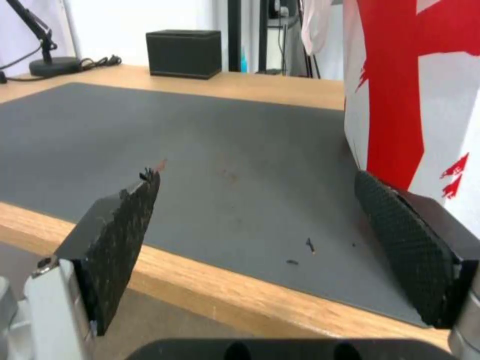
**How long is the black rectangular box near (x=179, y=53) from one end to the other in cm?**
22.6

